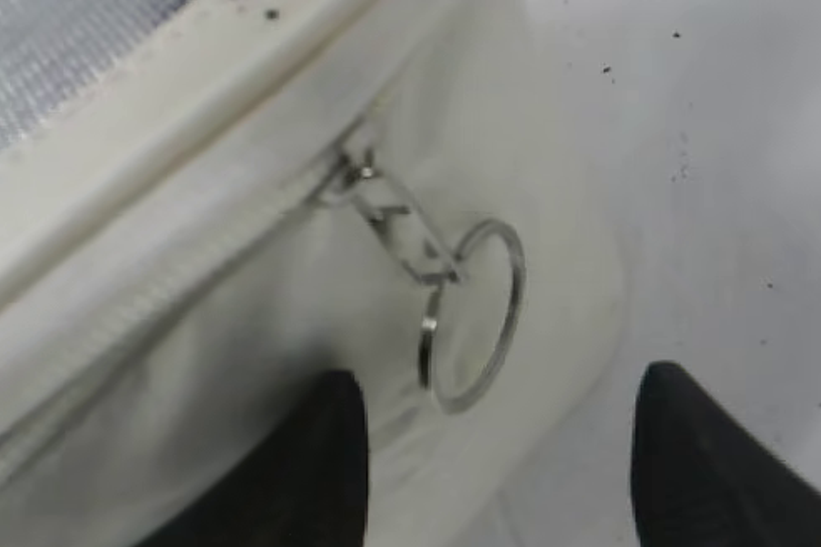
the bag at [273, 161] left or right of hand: left
